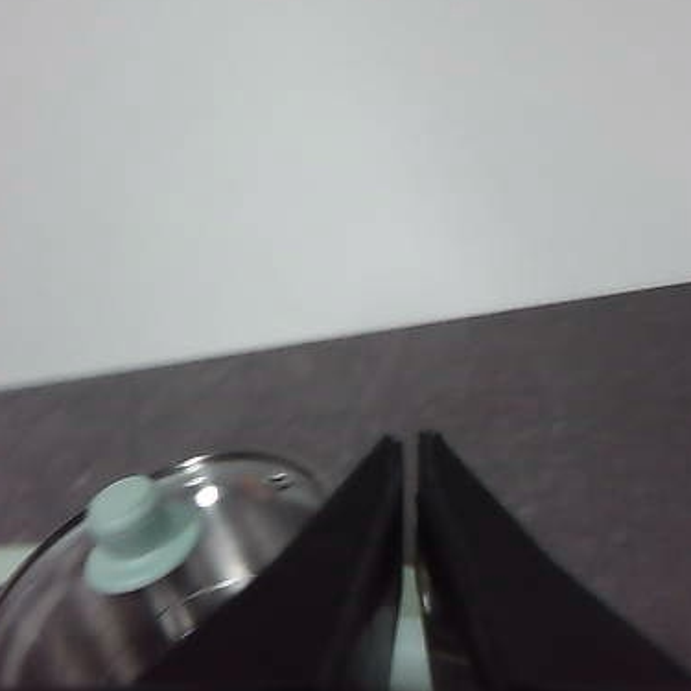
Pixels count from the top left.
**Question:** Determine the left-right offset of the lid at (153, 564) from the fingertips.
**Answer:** 10.0 cm to the left

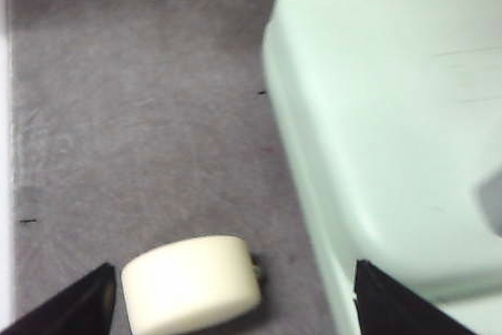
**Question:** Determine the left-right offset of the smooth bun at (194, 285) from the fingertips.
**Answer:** 1.9 cm to the left

